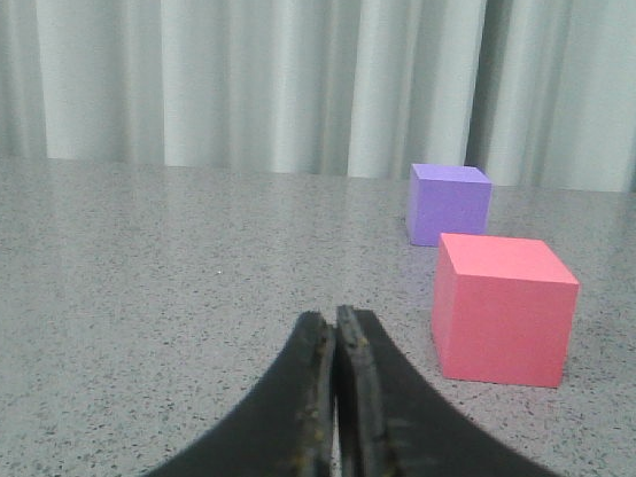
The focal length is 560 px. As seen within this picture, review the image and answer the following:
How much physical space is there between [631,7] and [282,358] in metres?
0.719

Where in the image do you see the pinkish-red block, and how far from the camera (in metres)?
[501,309], 0.284 metres

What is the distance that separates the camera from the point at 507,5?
0.656 metres

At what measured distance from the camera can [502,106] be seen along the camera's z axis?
68.8cm

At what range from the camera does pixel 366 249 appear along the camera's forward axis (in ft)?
1.554

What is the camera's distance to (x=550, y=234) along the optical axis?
20.96 inches

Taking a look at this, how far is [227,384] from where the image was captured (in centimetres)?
28.7

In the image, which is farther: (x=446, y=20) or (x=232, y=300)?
(x=446, y=20)

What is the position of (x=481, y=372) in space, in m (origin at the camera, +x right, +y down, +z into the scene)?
(0.086, 0.070, 0.298)

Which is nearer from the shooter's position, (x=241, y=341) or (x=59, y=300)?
(x=241, y=341)

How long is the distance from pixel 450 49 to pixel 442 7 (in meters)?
0.050

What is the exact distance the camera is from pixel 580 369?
1.032 feet

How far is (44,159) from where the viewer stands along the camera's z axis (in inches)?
27.99

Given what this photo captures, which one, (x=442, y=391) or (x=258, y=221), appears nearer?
(x=442, y=391)

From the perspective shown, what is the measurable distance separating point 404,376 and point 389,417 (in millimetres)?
13

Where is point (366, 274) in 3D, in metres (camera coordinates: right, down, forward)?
(0.037, 0.027, 0.422)

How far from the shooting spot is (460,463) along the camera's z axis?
6.6cm

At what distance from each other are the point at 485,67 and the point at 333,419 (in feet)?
2.195
